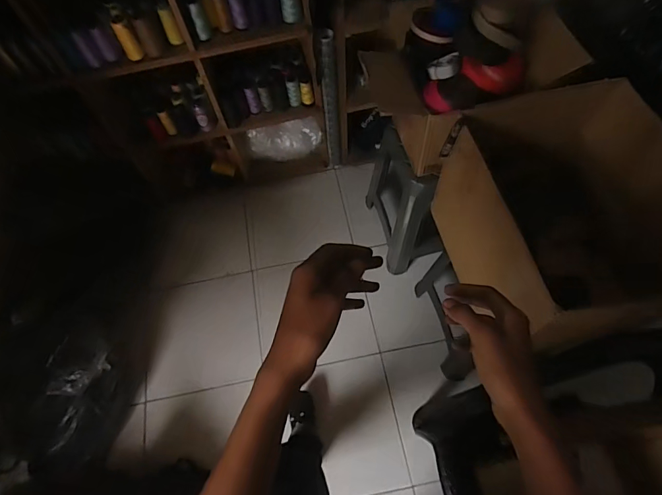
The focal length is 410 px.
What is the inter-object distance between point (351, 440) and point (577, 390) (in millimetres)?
655

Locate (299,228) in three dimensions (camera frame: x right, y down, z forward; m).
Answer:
(-0.133, -0.081, 1.699)

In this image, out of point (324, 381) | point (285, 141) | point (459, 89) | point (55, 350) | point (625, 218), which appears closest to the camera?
point (625, 218)

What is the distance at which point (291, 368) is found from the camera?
0.319 m

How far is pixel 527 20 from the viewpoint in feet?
2.879

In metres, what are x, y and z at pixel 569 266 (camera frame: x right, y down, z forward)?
(0.561, 0.046, 0.961)

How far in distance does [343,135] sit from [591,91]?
2.929 feet

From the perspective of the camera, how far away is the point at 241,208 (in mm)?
1663

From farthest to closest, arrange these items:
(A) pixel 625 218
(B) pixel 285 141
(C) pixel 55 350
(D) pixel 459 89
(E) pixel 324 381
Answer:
(B) pixel 285 141, (E) pixel 324 381, (C) pixel 55 350, (D) pixel 459 89, (A) pixel 625 218

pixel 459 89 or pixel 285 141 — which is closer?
pixel 459 89

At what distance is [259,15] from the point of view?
112.6cm

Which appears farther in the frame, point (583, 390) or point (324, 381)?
point (324, 381)

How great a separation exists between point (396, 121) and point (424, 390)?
2.721 ft

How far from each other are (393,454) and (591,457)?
52.8cm

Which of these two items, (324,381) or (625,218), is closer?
(625,218)

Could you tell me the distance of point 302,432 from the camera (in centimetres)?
123.4

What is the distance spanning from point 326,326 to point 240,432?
10.3 cm

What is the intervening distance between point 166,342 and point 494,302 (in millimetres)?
1296

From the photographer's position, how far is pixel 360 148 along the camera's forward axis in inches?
74.33

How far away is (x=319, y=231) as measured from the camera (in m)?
1.685

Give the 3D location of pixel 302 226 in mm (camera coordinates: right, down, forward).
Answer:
(-119, -89, 1699)

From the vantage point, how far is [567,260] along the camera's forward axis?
3.159 ft

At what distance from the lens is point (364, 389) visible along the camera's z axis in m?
1.327
